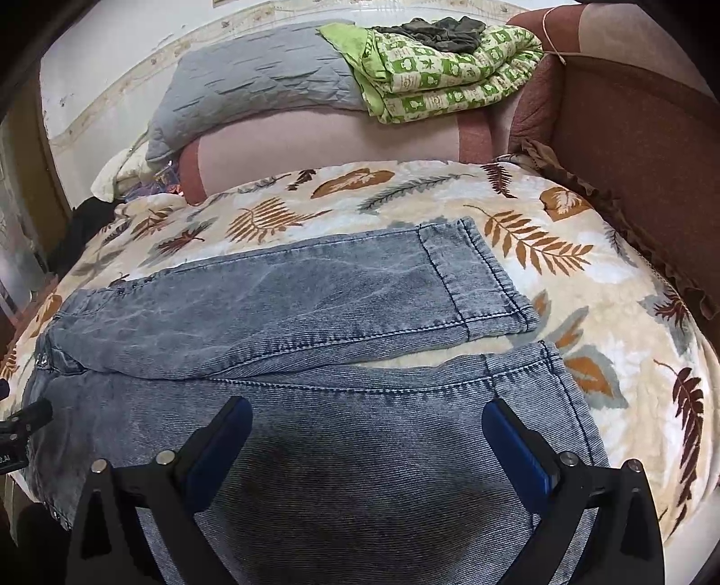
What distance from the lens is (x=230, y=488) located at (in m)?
0.129

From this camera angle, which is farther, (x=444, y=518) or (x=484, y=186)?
(x=484, y=186)

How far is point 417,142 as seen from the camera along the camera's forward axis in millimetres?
516

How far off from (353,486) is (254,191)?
1.861 feet

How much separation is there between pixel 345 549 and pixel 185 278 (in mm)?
338

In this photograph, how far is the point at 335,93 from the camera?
1.442 feet

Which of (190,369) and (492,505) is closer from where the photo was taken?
(492,505)

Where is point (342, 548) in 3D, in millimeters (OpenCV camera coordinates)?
(-11, 117, 103)

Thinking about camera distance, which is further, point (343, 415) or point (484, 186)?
point (484, 186)

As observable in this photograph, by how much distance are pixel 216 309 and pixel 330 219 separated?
0.635 ft

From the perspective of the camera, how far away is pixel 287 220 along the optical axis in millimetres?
378

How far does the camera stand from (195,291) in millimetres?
280

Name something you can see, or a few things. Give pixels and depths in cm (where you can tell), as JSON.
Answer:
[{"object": "folded green patterned quilt", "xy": [450, 72]}, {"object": "grey quilted pillow", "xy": [252, 85]}, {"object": "jeans", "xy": [314, 427], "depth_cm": 15.7}, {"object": "leaf-print blanket", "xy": [607, 315]}]

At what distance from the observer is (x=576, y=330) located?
18.8cm

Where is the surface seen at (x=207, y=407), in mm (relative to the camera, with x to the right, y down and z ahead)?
(-111, 64, 165)

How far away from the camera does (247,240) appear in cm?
35.1

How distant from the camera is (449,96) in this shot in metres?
0.407

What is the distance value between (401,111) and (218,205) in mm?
416
